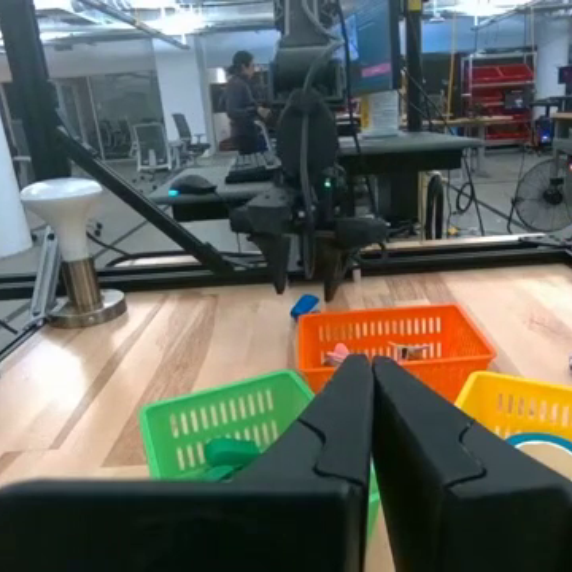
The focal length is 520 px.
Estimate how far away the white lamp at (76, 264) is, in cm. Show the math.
Real size ~ 18.0 cm
Edge pixels: (58, 181), (89, 325)
Size in pixels = sqrt((89 - 58)**2 + (325 - 181)**2) = 147 px
Depth = focal length * real size / size in pixels = 520 * 18.0 / 147 = 63.7 cm
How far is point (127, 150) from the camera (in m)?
4.13
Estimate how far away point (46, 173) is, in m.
0.68
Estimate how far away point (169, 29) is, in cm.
387.3
